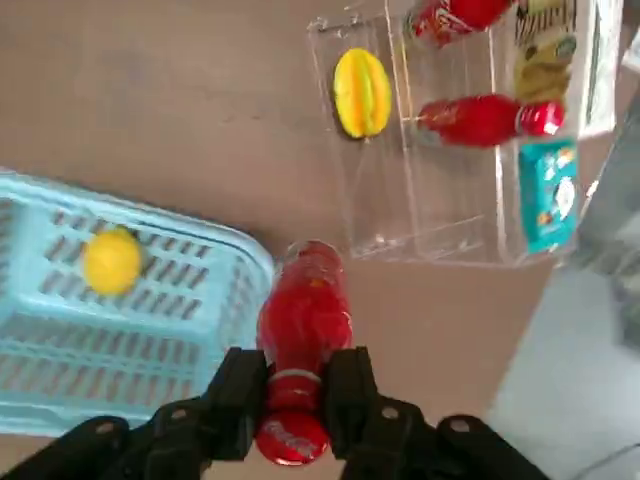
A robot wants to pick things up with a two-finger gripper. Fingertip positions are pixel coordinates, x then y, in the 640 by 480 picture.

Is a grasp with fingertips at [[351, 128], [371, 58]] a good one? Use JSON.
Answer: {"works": false, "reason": "slips"}

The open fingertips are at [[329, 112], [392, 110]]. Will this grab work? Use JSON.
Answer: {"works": true}

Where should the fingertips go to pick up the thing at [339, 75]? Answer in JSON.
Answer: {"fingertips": [[326, 97], [395, 92]]}

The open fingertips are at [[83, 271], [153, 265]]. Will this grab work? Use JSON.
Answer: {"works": false, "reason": "blocked"}

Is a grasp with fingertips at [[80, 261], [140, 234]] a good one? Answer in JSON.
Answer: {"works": true}

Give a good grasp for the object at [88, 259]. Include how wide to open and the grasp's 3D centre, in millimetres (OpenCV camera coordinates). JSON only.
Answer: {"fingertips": [[106, 225], [131, 291]], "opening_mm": 90, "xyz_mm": [-253, 19, 478]}

